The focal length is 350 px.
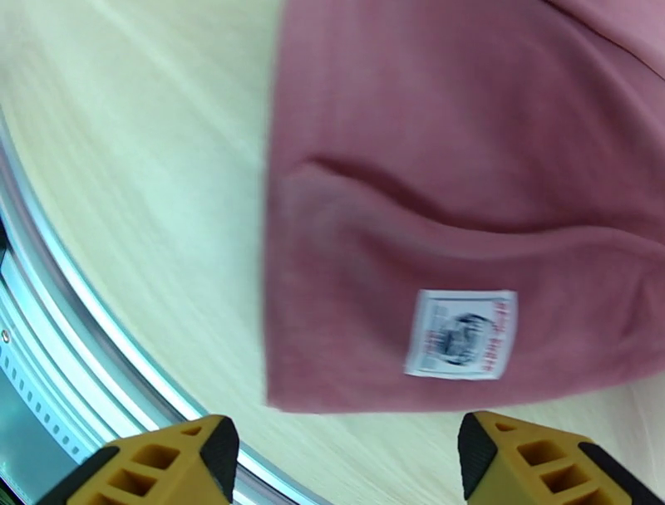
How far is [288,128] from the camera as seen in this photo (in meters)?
0.12

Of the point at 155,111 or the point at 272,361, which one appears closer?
the point at 155,111

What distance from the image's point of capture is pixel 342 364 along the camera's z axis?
5.50 inches

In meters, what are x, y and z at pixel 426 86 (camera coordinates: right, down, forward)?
(0.030, -0.063, 0.111)

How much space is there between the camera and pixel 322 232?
126mm

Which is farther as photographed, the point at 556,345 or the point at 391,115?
the point at 556,345

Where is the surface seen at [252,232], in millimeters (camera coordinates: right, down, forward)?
(-33, -11, 126)

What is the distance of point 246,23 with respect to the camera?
0.346ft

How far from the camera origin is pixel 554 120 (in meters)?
0.11

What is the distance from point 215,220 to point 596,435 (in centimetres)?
25.3

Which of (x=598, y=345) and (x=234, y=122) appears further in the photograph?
(x=598, y=345)

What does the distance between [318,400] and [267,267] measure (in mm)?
63

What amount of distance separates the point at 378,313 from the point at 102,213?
0.13 meters

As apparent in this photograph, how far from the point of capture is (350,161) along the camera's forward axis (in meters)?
0.12

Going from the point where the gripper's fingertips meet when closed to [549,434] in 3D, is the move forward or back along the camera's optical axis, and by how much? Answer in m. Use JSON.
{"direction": "back", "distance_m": 0.023}

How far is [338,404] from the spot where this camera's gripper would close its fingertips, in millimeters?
57

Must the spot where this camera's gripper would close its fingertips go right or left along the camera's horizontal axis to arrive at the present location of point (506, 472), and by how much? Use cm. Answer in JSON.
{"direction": "right", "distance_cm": 3.4}

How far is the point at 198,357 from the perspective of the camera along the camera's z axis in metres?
0.14

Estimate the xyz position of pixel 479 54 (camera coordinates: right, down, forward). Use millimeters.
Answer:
(52, -79, 107)

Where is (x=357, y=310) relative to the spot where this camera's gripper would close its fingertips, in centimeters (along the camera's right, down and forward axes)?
(0.3, -3.0, 4.4)

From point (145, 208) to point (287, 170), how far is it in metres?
0.06

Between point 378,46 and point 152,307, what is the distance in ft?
0.46

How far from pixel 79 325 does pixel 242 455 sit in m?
0.11

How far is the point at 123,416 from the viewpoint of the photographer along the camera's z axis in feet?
0.50

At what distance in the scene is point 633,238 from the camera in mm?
123
